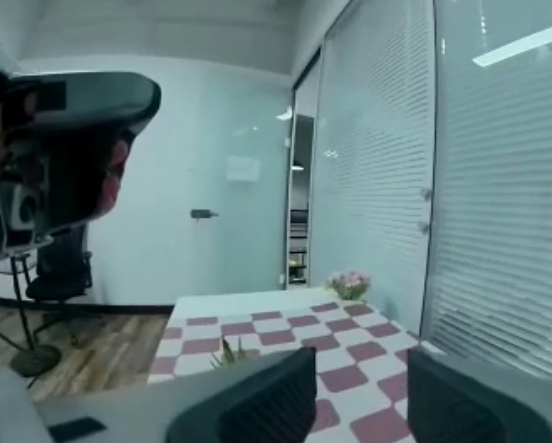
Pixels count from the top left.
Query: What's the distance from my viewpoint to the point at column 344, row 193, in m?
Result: 1.170 metres
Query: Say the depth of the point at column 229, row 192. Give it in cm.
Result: 243.1 centimetres
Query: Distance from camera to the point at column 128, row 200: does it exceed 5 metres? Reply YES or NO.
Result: NO
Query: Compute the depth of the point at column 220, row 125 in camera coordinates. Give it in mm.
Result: 2399 millimetres
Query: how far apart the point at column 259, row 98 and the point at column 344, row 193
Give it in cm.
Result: 174.9 centimetres
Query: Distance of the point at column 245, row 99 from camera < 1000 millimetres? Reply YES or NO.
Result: NO
